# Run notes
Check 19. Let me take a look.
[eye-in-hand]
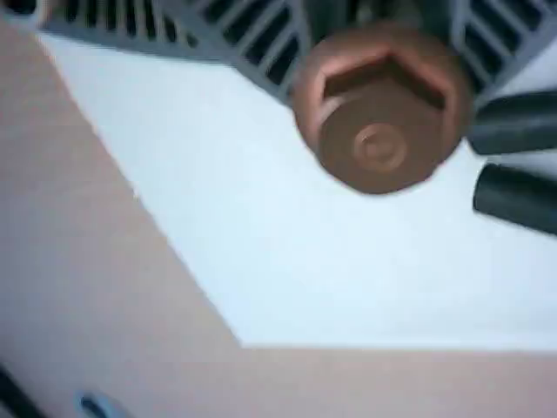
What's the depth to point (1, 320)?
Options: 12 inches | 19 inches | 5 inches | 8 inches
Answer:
8 inches
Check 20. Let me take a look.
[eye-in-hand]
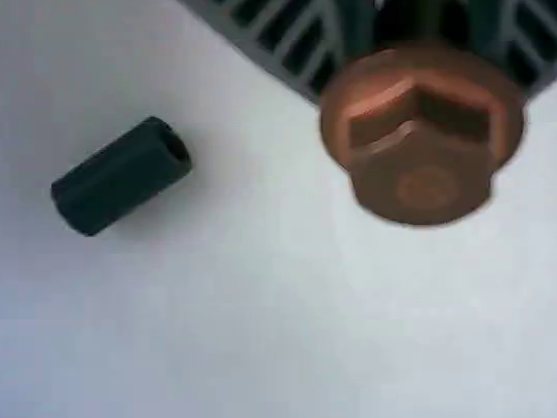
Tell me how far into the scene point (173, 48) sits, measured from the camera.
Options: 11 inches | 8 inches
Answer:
11 inches
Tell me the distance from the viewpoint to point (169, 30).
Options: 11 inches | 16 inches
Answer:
11 inches
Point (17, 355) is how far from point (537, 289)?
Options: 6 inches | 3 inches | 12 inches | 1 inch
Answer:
12 inches
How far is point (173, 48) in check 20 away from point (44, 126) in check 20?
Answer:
3 inches
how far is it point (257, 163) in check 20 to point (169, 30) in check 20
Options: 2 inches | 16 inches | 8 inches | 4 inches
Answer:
4 inches
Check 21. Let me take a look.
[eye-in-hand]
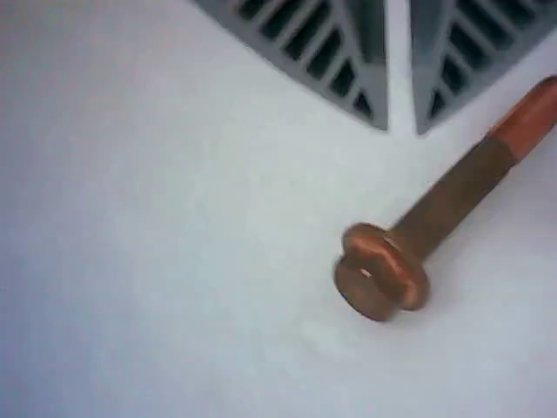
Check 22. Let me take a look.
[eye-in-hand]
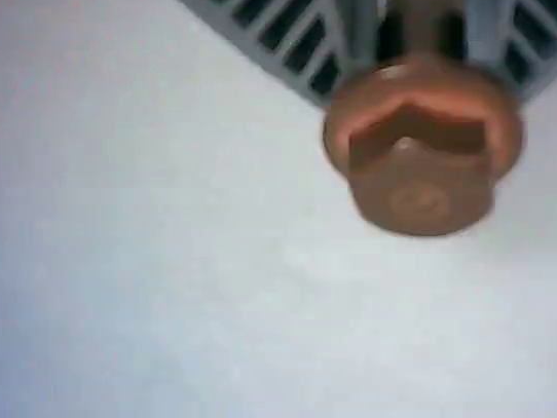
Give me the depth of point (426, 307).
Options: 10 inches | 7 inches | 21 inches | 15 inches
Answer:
7 inches
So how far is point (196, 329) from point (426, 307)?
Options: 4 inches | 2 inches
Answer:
4 inches
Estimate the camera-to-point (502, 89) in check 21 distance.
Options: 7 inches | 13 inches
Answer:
7 inches
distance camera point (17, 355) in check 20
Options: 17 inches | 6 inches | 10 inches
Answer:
10 inches
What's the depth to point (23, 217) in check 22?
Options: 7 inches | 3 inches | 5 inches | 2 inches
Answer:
7 inches
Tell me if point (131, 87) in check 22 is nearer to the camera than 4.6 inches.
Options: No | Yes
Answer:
No
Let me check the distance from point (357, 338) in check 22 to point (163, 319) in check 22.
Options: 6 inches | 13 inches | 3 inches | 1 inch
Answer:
3 inches
